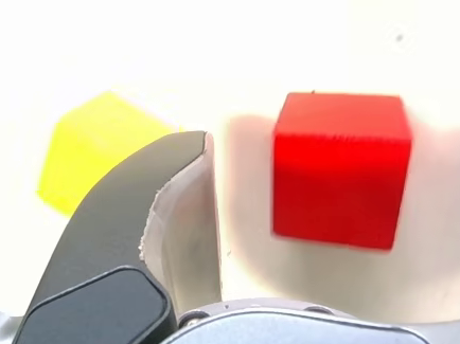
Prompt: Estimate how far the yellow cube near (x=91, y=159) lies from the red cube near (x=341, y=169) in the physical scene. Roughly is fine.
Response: ~87 millimetres

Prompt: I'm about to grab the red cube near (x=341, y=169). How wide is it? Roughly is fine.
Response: ~40 millimetres

